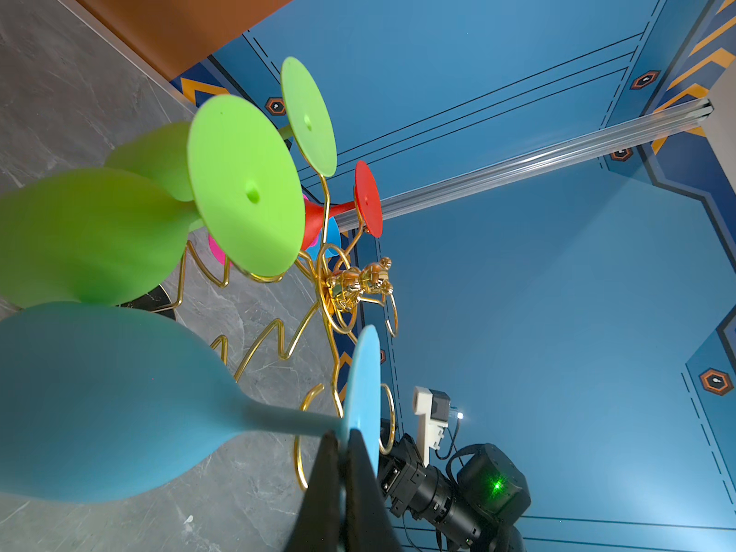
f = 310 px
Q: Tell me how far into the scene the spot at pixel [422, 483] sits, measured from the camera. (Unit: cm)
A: 41.0 centimetres
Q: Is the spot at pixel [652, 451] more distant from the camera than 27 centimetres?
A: yes
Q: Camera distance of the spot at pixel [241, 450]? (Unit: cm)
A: 48.9 centimetres
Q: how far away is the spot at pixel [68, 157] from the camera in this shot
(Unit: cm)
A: 32.3 centimetres
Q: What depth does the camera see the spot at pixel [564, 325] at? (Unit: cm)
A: 76.1 centimetres
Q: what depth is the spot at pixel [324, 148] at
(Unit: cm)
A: 22.7 centimetres
